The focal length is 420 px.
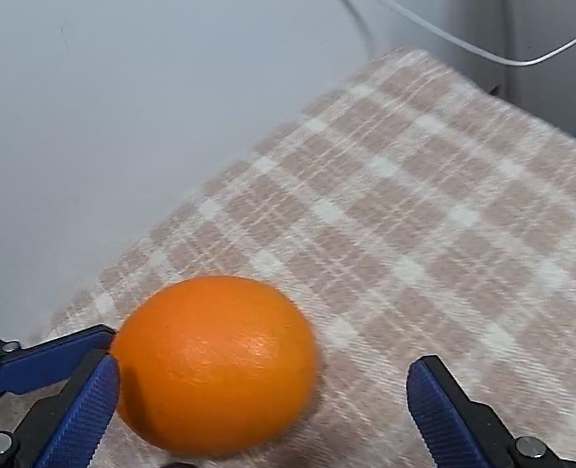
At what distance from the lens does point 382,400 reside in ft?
0.47

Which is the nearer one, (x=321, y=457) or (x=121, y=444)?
(x=321, y=457)

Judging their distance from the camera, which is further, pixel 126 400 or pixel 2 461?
pixel 126 400

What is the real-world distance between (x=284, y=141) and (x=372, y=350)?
5.13 inches

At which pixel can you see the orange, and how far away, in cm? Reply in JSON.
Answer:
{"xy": [218, 361], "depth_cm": 11.5}

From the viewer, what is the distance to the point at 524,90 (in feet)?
1.24

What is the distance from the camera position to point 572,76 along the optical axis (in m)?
0.31

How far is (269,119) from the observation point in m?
0.24

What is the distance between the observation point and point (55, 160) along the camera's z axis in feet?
0.58

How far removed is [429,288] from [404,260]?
17mm

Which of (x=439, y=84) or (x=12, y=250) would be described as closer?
(x=12, y=250)

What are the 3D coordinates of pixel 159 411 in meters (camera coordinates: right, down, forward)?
(-0.038, 0.054, 0.115)

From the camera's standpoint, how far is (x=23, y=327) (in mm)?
208

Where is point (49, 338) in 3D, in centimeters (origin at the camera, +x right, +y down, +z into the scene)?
(-13.4, 5.9, 20.6)

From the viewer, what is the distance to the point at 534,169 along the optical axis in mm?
178

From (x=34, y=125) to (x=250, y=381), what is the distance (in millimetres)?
147

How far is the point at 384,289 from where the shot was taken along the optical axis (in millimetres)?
170

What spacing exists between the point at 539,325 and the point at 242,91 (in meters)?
0.19
